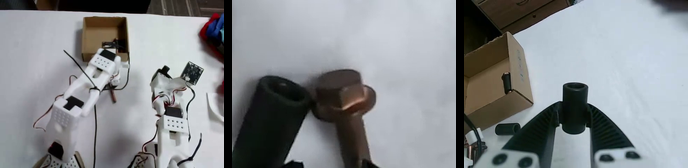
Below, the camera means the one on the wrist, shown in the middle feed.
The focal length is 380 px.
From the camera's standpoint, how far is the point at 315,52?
13.0 centimetres

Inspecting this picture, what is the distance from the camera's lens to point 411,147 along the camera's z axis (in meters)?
0.144

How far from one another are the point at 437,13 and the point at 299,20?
4.4 cm

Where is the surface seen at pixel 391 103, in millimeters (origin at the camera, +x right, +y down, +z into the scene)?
(17, 7, 137)

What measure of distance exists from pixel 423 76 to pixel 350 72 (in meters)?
0.025

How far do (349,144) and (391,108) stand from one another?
0.79 inches

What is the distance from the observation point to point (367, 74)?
133mm

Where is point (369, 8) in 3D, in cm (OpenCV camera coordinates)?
(0.8, -2.4, 12.6)

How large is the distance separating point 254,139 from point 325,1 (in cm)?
5.0

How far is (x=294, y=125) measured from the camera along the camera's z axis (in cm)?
12.4

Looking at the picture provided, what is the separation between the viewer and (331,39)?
129 millimetres

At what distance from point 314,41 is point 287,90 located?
0.061ft

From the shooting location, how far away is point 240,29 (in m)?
0.126

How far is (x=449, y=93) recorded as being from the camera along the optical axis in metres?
0.137

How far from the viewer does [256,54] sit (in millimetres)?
129

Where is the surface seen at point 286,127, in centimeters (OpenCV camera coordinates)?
(-1.8, 1.4, 12.2)

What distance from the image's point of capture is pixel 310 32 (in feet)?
0.419
